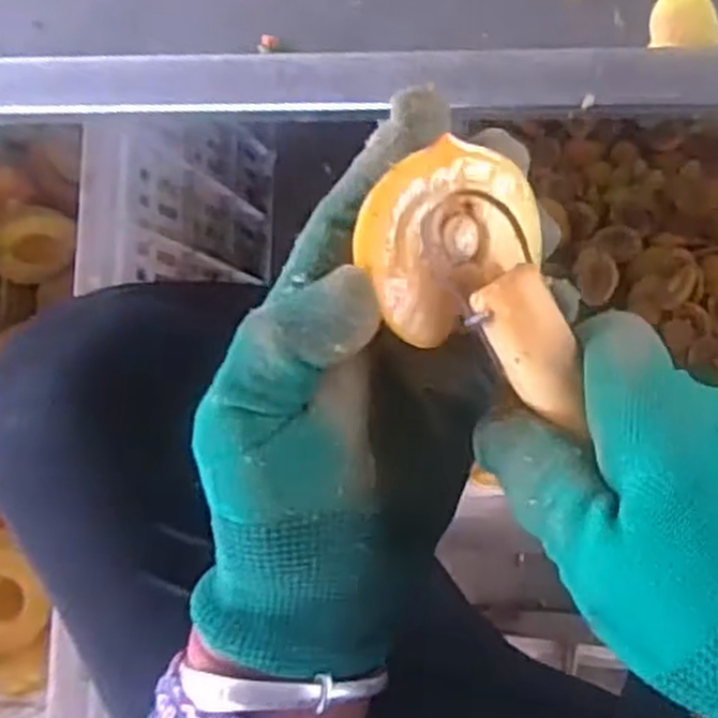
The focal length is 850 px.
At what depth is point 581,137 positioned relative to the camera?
26.54 inches

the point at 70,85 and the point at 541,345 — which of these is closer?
the point at 541,345

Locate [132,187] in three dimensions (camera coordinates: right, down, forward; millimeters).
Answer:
(-138, -112, 582)

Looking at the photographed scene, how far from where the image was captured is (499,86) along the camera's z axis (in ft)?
0.99

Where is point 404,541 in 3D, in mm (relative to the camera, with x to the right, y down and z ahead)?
(16, 56, 262)

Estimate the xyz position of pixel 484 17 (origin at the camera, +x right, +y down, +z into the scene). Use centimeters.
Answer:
(5.7, -14.9, 36.2)

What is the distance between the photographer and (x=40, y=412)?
33.6 centimetres

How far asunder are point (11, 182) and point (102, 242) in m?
0.21

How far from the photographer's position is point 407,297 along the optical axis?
0.777 ft

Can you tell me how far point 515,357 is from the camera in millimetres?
226

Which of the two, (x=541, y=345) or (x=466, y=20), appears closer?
(x=541, y=345)

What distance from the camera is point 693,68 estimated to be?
0.909 ft

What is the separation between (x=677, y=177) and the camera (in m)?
0.62

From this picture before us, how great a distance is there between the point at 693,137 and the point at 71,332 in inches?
19.01

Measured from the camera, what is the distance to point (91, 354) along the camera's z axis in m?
0.34

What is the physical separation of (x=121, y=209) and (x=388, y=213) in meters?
0.37

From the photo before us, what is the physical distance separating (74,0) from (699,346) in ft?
1.39

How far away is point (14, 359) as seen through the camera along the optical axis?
1.101ft

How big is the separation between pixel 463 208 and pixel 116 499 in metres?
0.19

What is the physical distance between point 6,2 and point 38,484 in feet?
0.73
